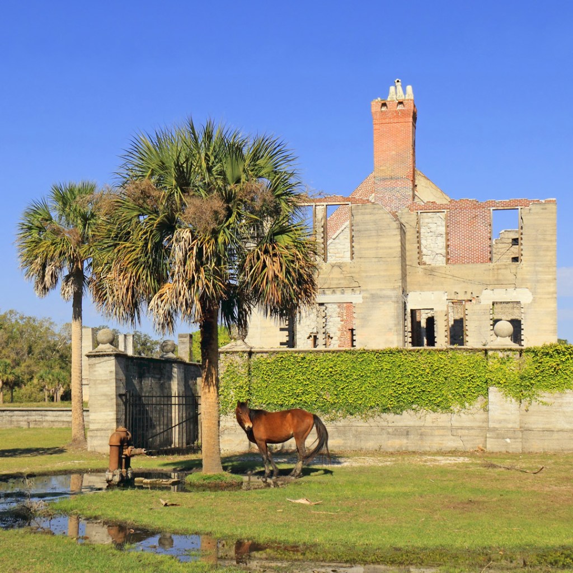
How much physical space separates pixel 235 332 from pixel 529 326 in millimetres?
12718

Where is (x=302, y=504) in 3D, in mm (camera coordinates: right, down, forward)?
(260, 3554, 12523)

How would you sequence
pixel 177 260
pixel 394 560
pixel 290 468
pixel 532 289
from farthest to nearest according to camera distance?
pixel 532 289 → pixel 290 468 → pixel 177 260 → pixel 394 560

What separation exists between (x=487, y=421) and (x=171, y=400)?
32.3ft

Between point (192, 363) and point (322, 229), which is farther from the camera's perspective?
point (322, 229)

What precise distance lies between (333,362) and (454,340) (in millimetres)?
15996

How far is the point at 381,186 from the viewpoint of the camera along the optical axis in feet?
124

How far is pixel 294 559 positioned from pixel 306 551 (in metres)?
0.34

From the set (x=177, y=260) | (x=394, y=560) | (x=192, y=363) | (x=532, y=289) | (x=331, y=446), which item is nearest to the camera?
(x=394, y=560)

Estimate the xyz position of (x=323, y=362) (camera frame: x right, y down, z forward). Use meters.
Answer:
(1.11, 2.29, 22.98)

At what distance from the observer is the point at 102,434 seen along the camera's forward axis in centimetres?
2125

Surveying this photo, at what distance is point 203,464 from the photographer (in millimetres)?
15938

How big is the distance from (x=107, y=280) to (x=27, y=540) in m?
6.52

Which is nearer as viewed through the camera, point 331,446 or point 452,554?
point 452,554

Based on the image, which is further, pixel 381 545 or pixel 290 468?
pixel 290 468

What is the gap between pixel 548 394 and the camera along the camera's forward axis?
21375 mm

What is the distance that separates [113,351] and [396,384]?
8164 mm

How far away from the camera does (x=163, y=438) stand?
24.0 metres

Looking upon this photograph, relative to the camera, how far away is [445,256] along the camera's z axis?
3497cm

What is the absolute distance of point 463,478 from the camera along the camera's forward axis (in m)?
15.9

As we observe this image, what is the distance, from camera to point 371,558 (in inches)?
353

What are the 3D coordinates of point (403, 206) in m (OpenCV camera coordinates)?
(5.64, -3.83, 36.94)

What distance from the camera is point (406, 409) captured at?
22266 millimetres
